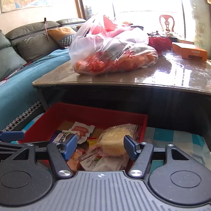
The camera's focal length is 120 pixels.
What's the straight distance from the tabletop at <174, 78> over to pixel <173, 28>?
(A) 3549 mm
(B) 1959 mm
A
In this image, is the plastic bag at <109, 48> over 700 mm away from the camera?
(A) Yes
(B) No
B
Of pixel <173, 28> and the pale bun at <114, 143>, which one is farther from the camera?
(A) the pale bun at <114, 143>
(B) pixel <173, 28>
B
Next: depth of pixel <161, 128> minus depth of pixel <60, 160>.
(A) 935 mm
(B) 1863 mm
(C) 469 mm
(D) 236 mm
D
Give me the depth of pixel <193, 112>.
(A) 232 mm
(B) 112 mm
A
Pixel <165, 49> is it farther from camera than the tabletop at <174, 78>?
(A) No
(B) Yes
B
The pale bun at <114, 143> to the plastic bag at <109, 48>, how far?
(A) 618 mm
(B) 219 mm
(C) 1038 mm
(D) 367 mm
B
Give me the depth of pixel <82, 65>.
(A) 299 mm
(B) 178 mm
A
